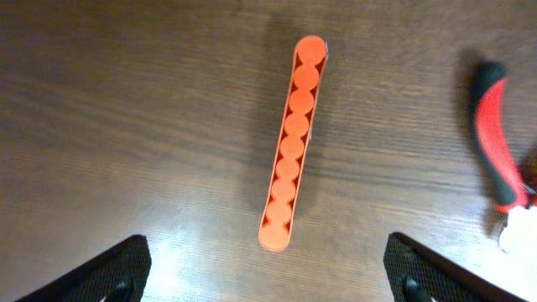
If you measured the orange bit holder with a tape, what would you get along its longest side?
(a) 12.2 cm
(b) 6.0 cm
(a)
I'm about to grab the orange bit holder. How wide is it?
1.5 cm
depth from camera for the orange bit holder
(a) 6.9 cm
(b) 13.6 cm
(b)
